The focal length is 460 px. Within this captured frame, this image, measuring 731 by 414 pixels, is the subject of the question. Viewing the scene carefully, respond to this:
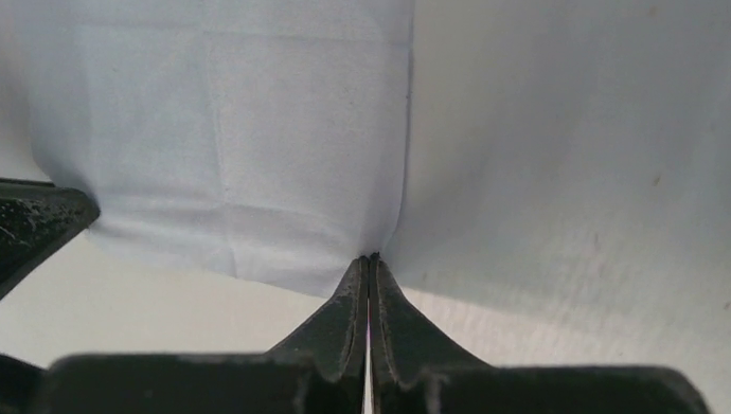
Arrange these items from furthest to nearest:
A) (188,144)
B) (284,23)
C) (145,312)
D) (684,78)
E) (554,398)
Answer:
(145,312) > (188,144) > (284,23) > (684,78) > (554,398)

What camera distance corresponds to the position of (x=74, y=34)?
0.150m

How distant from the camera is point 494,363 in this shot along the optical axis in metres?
0.152

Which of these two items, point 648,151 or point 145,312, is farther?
point 145,312

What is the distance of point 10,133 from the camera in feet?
0.580

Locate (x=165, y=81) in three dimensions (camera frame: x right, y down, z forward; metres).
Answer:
(-0.063, -0.040, 0.146)

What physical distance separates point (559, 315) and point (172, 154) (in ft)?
0.448

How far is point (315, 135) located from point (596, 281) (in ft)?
0.306

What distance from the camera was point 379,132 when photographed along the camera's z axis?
0.434 feet

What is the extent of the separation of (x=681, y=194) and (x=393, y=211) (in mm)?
78

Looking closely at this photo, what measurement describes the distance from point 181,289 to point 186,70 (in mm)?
87

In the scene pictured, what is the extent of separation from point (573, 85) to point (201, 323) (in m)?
0.160

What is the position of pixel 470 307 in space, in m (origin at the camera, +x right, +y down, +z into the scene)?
(0.034, 0.033, 0.146)

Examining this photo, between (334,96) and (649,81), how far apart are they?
3.17 inches

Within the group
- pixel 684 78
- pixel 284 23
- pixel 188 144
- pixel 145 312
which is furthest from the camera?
pixel 145 312

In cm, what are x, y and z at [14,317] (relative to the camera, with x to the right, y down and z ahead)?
(-17.4, 5.5, 22.5)

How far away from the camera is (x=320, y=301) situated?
0.163 m

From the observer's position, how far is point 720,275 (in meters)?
0.119

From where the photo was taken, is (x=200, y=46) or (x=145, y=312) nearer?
(x=200, y=46)

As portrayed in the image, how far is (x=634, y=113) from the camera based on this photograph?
11.1 cm

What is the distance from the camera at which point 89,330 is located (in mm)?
212

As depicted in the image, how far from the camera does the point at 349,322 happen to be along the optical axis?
92 mm

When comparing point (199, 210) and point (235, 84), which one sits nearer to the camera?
point (235, 84)
